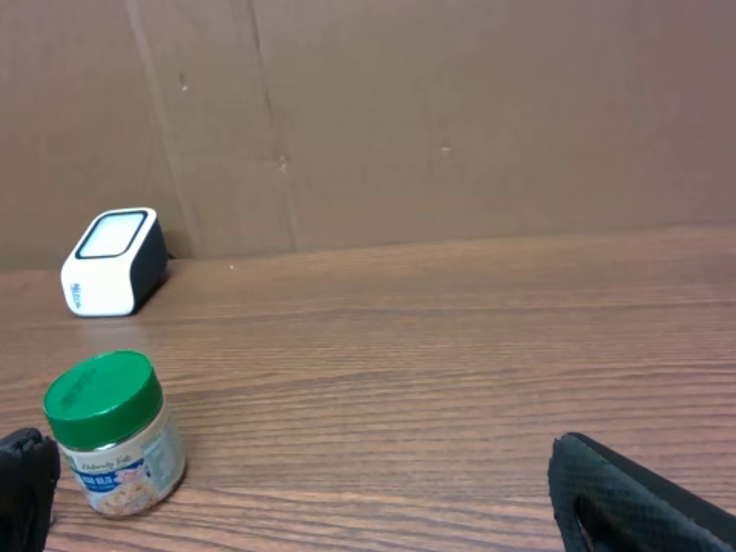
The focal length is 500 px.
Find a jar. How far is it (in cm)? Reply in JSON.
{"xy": [108, 413], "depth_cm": 27.9}
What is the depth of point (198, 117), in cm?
60.5
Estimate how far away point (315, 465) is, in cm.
32.9
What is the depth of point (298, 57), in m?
0.55
